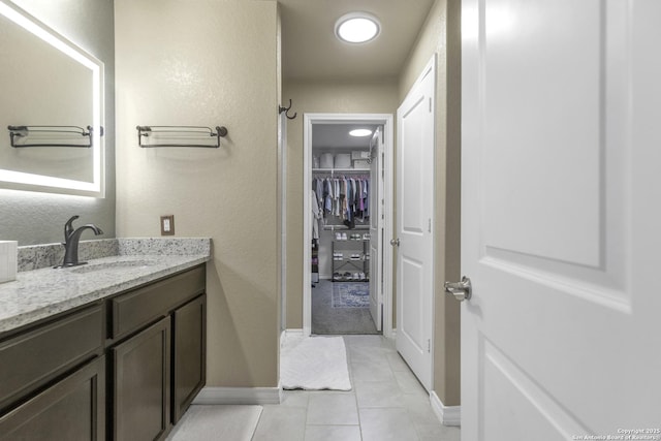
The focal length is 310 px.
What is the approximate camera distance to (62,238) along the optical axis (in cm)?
153

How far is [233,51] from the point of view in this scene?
190 centimetres

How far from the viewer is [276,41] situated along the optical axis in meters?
1.90

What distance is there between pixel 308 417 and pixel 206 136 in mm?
1783

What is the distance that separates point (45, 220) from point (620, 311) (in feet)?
6.68

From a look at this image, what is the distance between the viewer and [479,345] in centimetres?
87

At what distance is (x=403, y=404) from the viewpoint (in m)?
1.90

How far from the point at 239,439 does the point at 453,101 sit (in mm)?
2151

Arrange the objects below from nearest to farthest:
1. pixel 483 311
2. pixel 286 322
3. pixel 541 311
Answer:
pixel 541 311 → pixel 483 311 → pixel 286 322

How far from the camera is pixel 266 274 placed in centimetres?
190

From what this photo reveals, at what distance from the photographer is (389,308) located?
9.79 ft

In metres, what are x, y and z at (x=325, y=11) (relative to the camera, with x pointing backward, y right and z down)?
(-2.03, -0.03, -1.37)

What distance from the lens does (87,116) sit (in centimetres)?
169

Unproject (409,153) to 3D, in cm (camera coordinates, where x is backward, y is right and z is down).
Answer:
(-239, 62, -52)

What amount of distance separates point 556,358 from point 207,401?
6.39 feet

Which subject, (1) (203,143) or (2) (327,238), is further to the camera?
(2) (327,238)

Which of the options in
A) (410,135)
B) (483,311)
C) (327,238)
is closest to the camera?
(483,311)

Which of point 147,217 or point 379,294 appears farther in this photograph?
point 379,294

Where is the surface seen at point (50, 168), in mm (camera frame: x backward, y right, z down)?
(-1472, -1343, -247)

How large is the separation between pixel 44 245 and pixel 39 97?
0.69m

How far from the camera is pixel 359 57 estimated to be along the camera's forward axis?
8.44ft

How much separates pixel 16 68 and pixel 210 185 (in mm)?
944

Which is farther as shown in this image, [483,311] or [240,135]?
[240,135]
